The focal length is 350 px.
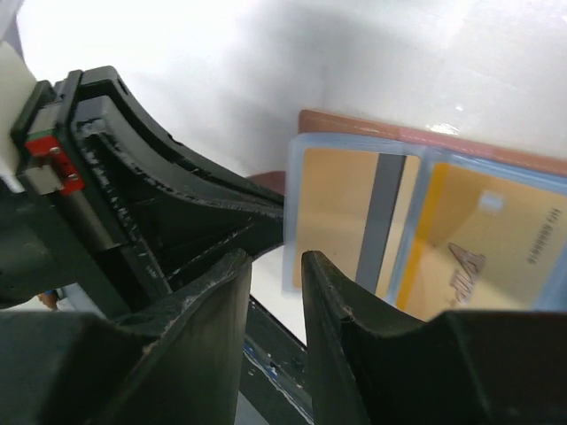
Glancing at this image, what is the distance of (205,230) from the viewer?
0.16 metres

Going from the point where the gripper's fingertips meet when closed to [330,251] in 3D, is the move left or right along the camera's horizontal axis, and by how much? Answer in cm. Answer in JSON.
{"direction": "right", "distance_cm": 3.1}

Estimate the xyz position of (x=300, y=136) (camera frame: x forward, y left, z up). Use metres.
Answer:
(0.202, -0.011, 0.042)

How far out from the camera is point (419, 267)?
0.571 feet

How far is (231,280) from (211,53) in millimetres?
182

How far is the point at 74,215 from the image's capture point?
11.8cm

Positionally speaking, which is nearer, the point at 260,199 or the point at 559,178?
the point at 559,178

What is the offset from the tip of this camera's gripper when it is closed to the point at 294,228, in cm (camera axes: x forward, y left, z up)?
(3.7, -1.0, 0.8)

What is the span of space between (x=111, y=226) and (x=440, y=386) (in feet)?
0.40

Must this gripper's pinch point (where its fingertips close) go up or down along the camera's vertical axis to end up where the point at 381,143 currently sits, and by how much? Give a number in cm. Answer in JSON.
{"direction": "up", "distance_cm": 5.0}

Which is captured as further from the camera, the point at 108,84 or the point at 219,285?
the point at 108,84

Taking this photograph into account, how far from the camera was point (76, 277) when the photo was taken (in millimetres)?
128

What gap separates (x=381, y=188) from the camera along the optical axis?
0.17 meters

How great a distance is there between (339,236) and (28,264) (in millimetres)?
141

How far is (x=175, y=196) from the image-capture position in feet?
0.43

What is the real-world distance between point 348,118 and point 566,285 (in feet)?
0.38

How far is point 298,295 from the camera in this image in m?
0.25

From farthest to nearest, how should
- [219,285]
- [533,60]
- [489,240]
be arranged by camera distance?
1. [489,240]
2. [533,60]
3. [219,285]

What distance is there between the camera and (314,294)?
97mm

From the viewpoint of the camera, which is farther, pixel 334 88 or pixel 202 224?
pixel 334 88

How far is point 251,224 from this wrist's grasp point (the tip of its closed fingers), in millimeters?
27

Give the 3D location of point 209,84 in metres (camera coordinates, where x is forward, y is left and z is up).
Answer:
(0.240, 0.050, 0.087)

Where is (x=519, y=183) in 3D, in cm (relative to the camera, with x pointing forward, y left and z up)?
(13.6, -9.4, 1.0)

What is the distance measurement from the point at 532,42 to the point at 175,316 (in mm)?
147

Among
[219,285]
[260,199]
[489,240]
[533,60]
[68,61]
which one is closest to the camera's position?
[219,285]

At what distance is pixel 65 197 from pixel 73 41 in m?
0.33

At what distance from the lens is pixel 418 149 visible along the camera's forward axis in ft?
0.53
